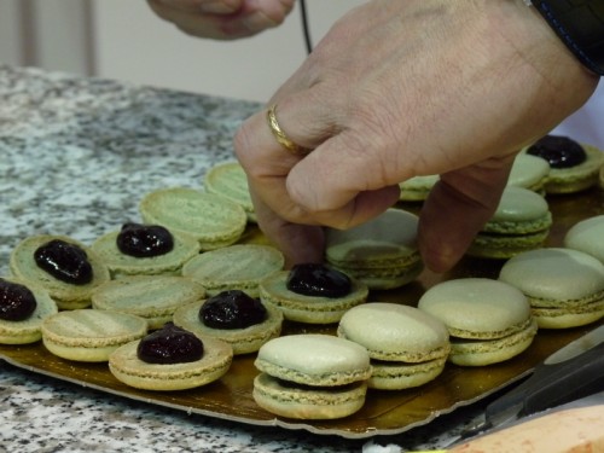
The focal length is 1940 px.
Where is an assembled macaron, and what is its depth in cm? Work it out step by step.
Position in the image: (481, 319)
Opposite edges: (424, 294), (532, 342)
Span in pixels = √((532 - 424)² + (342 - 294)²) = 118 px
Real span ≈ 4.5 cm
Depth = focal length × real span / span in pixels = 1940 × 4.5 / 118 = 74.0 cm
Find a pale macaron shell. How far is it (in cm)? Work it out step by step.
Position in the image: (170, 371)
Opposite edges: (111, 371), (231, 363)
Span in pixels = √((231 - 111)² + (371 - 363)²) = 120 px
Real span ≈ 4.3 cm
Depth = focal length × real span / span in pixels = 1940 × 4.3 / 120 = 69.5 cm
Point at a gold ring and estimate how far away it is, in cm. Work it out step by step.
Position in the image: (282, 134)
Opposite edges: (267, 112), (300, 155)
Span in pixels = √((300 - 267)² + (155 - 112)²) = 54 px
Real span ≈ 2.0 cm
Depth = focal length × real span / span in pixels = 1940 × 2.0 / 54 = 71.9 cm
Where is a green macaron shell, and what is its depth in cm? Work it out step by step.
Position in the image: (314, 360)
Opposite edges: (257, 355), (370, 365)
Span in pixels = √((370 - 257)² + (365 - 355)²) = 113 px
Real span ≈ 4.0 cm
Depth = focal length × real span / span in pixels = 1940 × 4.0 / 113 = 68.7 cm
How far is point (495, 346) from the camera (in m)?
0.737
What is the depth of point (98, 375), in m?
0.721
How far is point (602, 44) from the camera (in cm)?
66.0
